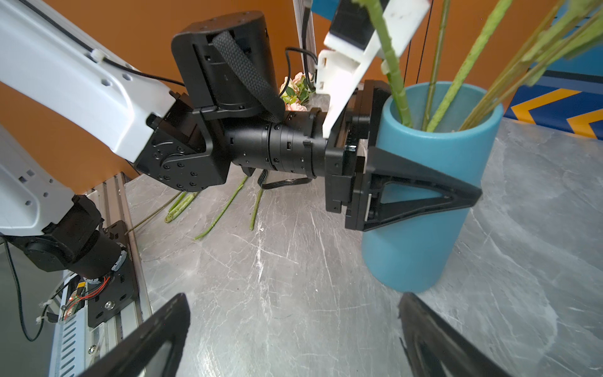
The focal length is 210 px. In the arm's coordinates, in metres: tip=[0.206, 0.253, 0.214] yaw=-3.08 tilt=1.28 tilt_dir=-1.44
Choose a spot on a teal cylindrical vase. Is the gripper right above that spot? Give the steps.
Teal cylindrical vase: at (424, 254)
Going straight down, the gripper lands at: (329, 369)
Offset right in the image ≈ 0.110 m
Offset up in the image ≈ 0.071 m
Image right, in the arm's axes = (cos(yaw), sin(yaw)) = (cos(-3.08), sin(-3.08)) = (-0.998, -0.062)
Image up, in the arm's axes = (-sin(yaw), cos(yaw)) = (0.062, -0.998)
Move = offset right × image right + offset up × image up = 0.110 × (-0.998, -0.062) + 0.071 × (0.062, -0.998) = (-0.105, -0.078) m
Goal = tip + move = (0.206, 0.253) + (-0.105, -0.078) = (0.101, 0.175) m
Distance to move = √((-0.105)² + (-0.078)²) = 0.131 m
Lined up (within 0.02 m)? 0.131 ≥ 0.02, so no
